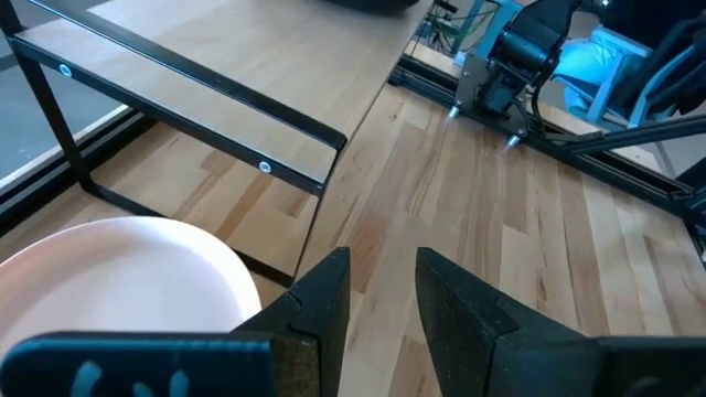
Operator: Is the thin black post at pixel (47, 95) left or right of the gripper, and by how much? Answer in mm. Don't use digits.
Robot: Two hundred nineteen millimetres to the left.
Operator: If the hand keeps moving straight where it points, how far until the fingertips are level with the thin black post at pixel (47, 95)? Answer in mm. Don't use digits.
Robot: One hundred fifty-two millimetres.
